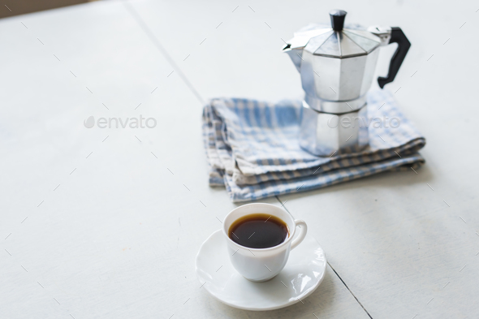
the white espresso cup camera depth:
55 cm
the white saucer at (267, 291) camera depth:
56 cm
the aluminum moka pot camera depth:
68 cm
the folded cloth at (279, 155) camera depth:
73 cm
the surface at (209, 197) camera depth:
70 cm
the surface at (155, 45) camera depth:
106 cm
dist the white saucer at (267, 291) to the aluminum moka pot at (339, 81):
24 cm
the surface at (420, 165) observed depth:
72 cm
